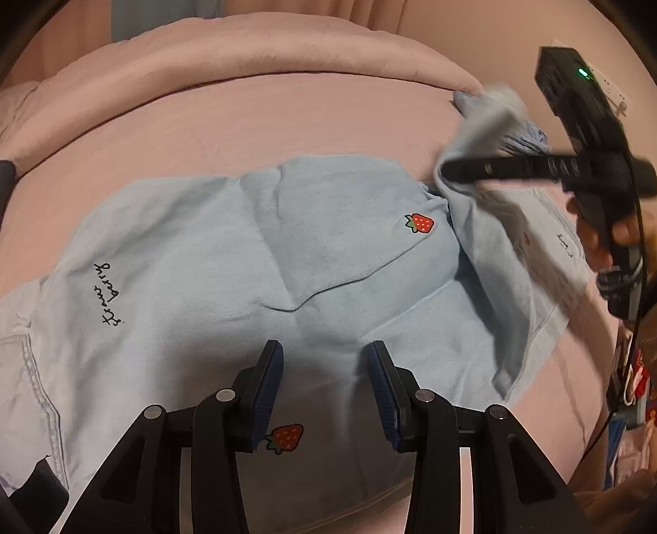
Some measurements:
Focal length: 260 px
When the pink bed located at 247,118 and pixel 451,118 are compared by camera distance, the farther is pixel 451,118.
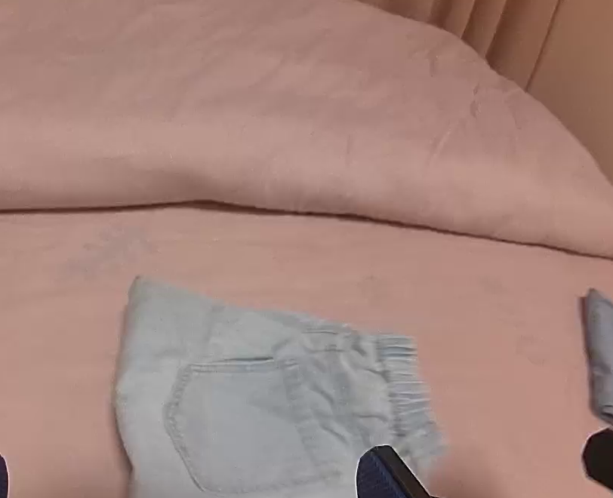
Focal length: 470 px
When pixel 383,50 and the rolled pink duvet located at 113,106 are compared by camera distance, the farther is pixel 383,50.
